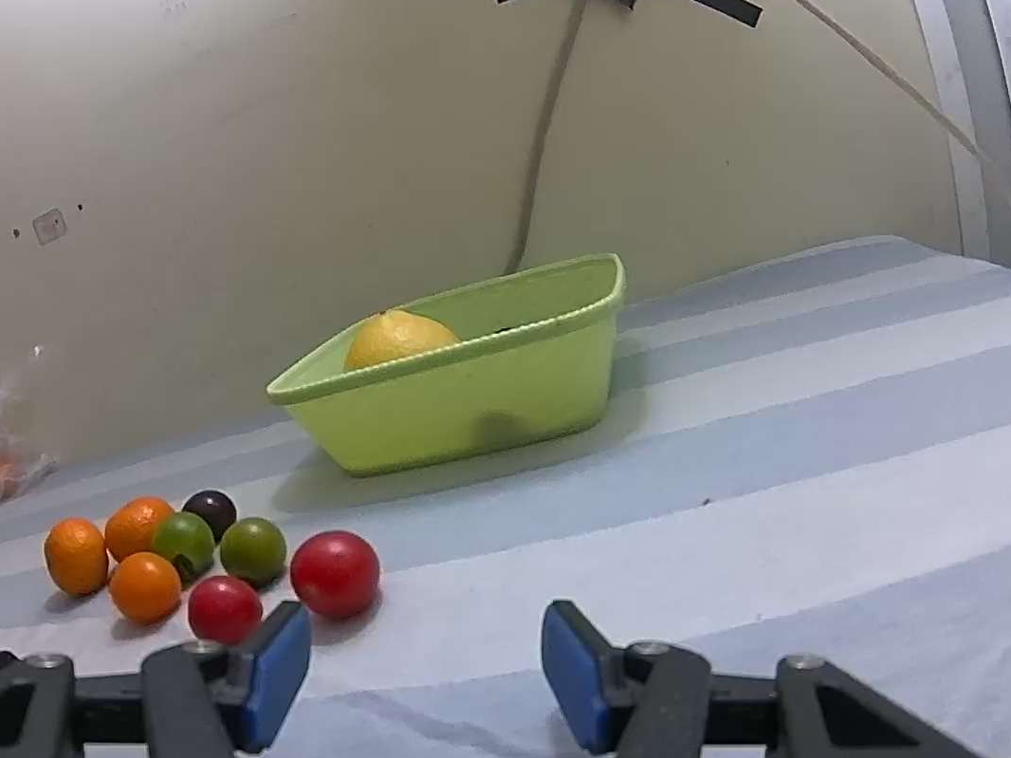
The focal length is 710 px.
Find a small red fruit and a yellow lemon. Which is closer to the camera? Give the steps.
Small red fruit: pixel (336, 570), depth ≈ 22.2 cm
Yellow lemon: pixel (394, 335), depth ≈ 34.2 cm
Depths: 22.2 < 34.2
Answer: small red fruit
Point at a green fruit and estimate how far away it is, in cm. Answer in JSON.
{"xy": [251, 549], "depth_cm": 26.3}
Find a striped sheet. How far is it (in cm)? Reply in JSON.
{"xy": [921, 468], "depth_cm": 18.6}
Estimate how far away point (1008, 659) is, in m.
0.114
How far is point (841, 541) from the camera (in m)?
0.175
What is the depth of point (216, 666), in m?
0.101
